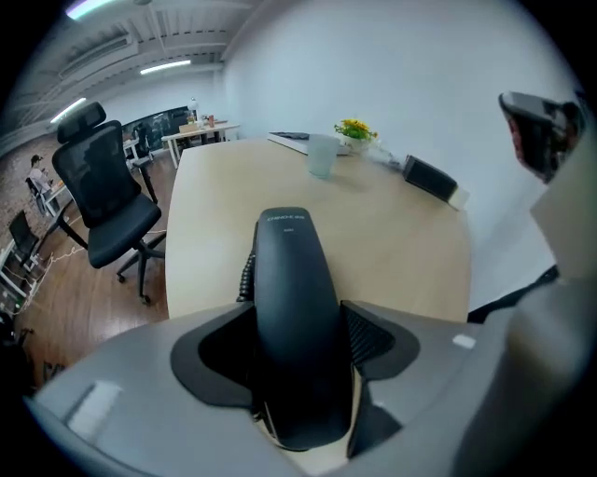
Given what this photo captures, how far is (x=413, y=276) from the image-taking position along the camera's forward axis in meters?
0.158

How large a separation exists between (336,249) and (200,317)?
6.25 inches

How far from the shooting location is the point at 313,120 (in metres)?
0.995

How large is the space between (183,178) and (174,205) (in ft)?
0.440

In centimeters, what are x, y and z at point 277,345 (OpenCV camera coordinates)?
(-1.4, 7.2, 8.0)

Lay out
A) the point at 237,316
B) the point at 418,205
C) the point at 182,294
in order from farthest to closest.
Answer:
the point at 418,205 > the point at 182,294 > the point at 237,316

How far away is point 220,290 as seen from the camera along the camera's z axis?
4.83 inches

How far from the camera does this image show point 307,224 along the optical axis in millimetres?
131

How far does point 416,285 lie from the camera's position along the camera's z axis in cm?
14.8

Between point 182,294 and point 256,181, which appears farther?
point 256,181

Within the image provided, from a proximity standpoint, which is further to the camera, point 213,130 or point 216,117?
point 216,117

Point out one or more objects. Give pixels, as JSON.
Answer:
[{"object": "coiled cord", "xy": [247, 276]}]

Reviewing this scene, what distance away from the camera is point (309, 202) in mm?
251

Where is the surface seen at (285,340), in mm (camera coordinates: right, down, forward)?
(-9, 69, 81)

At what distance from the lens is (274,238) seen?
120 mm

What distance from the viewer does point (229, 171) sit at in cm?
31.7

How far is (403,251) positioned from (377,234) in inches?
1.95

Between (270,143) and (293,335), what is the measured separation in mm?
738
